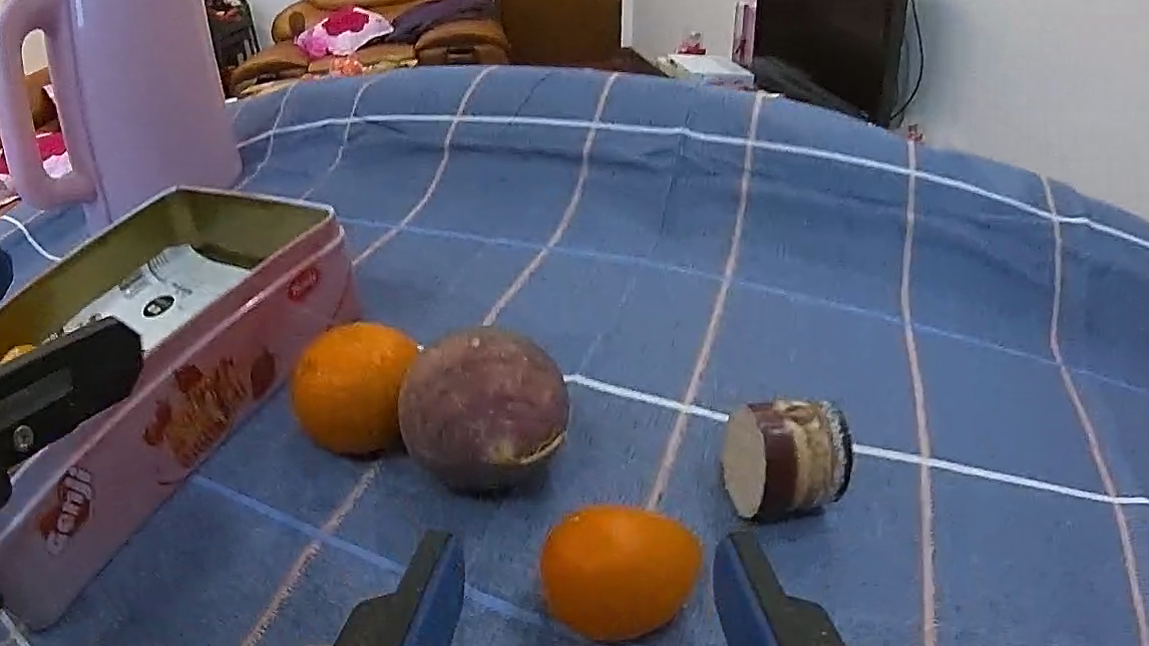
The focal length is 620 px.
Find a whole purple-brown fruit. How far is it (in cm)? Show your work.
Position in the image: (485, 407)
Opposite edges: (419, 356), (548, 461)
Apparent size = sqrt((548 - 419)^2 + (461 - 356)^2) = 166 px
True size: about 4.6 cm
Distance from the camera = focal length * true size / apparent size = 620 * 4.6 / 166 = 17.2 cm
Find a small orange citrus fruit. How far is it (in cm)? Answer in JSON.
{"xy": [346, 380], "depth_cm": 17.9}
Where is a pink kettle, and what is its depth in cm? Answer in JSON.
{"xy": [145, 122], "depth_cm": 31.0}
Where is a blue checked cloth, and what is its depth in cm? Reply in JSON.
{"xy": [1026, 353], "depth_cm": 24.1}
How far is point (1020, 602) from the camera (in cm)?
14.5
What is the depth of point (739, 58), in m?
2.02
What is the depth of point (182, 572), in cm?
15.5
